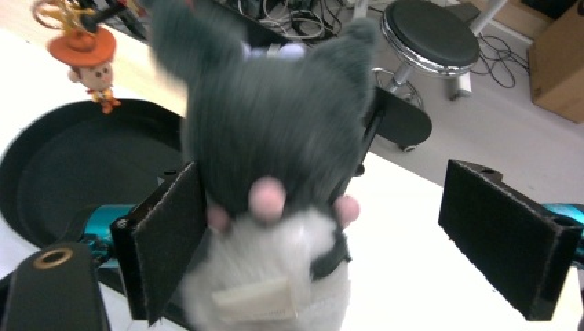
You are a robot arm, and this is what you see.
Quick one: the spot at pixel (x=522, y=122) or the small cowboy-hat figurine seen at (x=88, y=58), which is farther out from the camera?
the spot at pixel (x=522, y=122)
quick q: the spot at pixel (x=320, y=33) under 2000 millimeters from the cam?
yes
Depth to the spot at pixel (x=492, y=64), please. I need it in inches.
64.7 inches
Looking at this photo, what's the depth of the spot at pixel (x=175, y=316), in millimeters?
229 millimeters
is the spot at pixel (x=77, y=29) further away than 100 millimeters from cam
yes
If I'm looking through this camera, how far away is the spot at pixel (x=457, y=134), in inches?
51.2 inches
